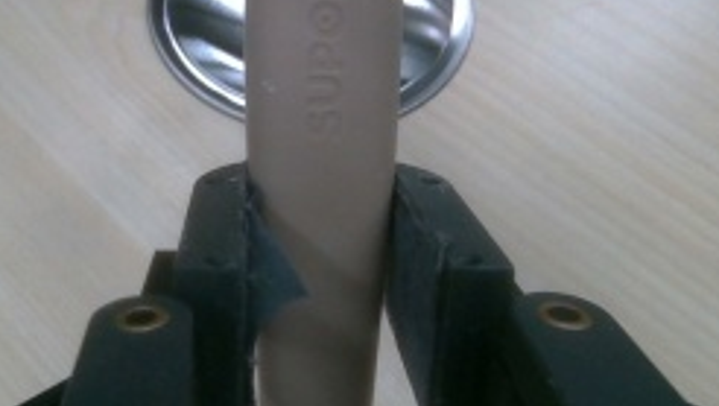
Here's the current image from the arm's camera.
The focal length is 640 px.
Q: How far does the camera sit from pixel (112, 261)?
A: 22.3 cm
Q: Check the photo: how much farther is pixel (45, 305) than pixel (501, 375)?
A: 13.5 cm
Q: How far is pixel (45, 305) located from pixel (612, 255)?
A: 20.9 cm
Q: Depth to pixel (325, 220), please.
A: 9.3 cm
Q: Along the viewing direction, how far away is pixel (612, 255)?
A: 25.5 cm
Q: Estimate how far from the lens pixel (270, 281) is.
A: 8.9 cm
